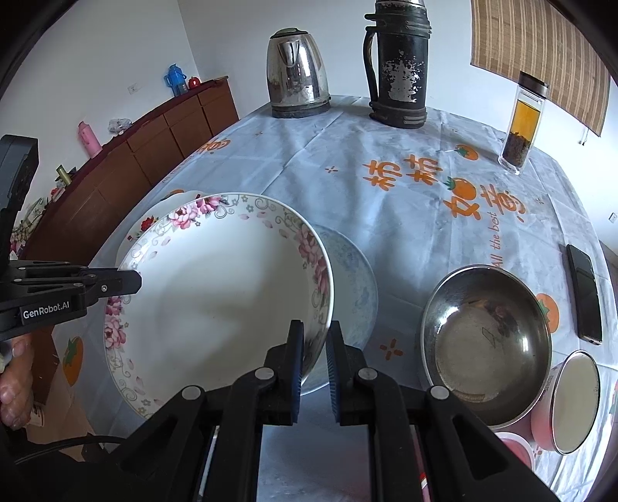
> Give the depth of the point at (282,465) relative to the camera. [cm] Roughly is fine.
About 14 centimeters
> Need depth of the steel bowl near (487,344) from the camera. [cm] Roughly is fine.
About 15 centimeters
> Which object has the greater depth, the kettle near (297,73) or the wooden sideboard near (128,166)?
The wooden sideboard
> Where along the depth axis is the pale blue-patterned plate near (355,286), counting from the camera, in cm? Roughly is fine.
About 21 centimeters
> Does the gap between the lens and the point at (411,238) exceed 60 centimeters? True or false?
False
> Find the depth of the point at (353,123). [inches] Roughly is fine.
About 18 inches
